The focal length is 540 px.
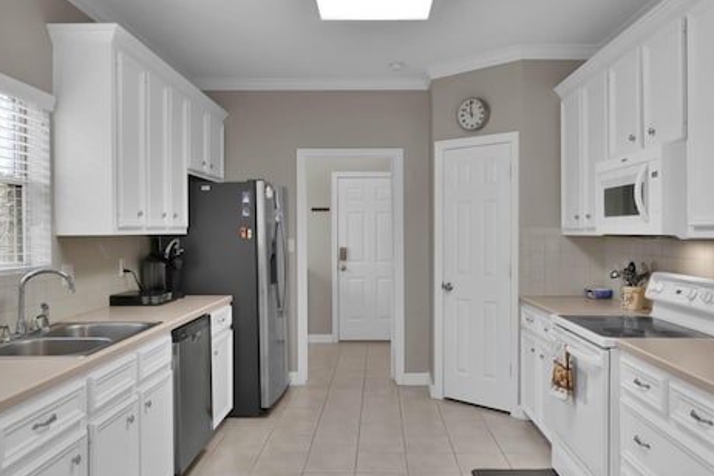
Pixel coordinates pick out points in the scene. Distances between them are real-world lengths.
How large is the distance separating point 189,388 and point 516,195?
257 centimetres

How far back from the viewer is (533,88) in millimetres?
3943

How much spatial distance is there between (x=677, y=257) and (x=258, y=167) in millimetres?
3306

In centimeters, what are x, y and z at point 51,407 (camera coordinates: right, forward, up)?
(-100, 179, -55)

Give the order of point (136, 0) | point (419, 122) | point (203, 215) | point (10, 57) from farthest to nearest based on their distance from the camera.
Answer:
point (419, 122)
point (203, 215)
point (136, 0)
point (10, 57)

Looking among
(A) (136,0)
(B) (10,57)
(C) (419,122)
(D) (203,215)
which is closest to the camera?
(B) (10,57)

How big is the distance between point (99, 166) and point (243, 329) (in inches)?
65.8

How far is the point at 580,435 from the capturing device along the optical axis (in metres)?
2.62

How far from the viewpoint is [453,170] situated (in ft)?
14.1

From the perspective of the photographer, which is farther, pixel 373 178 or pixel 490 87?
pixel 373 178

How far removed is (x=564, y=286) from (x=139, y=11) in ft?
11.1

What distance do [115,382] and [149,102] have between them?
172cm

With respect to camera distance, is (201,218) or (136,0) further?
(201,218)

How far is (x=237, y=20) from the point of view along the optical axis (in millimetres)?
3444

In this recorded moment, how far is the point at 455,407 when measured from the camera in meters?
4.17

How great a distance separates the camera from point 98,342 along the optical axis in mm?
2515

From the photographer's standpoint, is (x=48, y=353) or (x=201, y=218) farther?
(x=201, y=218)

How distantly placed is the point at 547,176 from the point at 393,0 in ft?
6.10

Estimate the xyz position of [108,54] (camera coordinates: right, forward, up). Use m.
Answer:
(-1.27, 2.79, 0.94)

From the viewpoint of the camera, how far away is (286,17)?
3386 mm

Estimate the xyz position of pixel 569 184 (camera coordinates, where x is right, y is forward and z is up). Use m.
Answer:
(1.50, 3.76, 0.38)

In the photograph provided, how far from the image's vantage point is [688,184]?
234 cm

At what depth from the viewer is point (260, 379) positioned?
4008 mm
